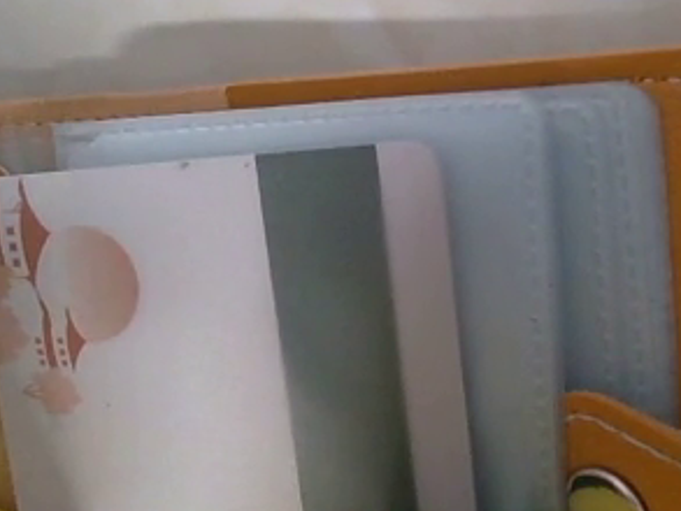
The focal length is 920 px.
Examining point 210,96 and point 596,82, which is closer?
point 596,82

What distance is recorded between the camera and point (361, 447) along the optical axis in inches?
3.60

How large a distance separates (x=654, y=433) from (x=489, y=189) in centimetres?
2.6

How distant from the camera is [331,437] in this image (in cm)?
9.3

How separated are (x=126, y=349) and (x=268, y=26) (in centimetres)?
3.9

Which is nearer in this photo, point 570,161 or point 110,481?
point 570,161

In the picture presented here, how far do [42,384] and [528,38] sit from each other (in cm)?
6.6

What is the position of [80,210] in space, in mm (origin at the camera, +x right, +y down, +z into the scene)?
(-28, -5, 102)

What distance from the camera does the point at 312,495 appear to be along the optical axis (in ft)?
0.31

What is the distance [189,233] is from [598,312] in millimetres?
42

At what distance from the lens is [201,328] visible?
0.319 feet

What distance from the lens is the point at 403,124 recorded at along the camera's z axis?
3.43 inches

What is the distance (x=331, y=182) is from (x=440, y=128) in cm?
1.2

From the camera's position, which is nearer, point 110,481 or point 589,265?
point 589,265

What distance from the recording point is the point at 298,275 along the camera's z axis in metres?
0.09

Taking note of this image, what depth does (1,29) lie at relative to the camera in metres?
0.12

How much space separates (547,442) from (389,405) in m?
0.01

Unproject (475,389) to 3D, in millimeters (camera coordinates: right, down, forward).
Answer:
(13, 13, 86)

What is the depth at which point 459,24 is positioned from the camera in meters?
0.09

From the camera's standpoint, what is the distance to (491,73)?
0.299 ft

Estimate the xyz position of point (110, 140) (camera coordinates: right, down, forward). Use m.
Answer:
(-0.026, -0.013, 0.106)
